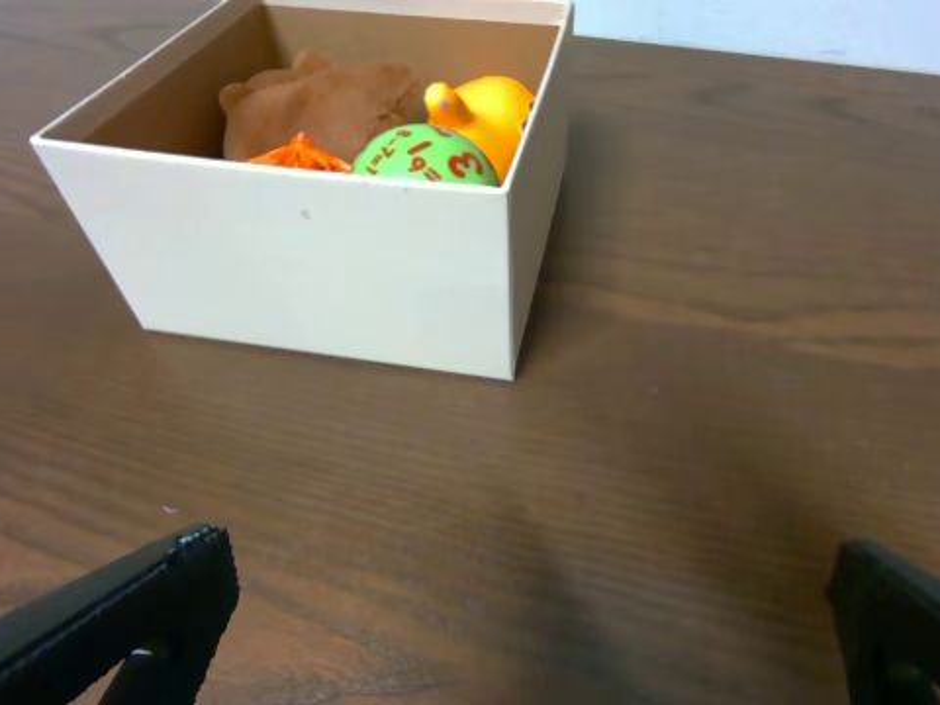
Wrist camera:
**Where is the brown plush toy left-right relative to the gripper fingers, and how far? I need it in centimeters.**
left: 10.4

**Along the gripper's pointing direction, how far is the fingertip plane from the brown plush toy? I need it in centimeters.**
26.6

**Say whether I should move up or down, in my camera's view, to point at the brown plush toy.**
up

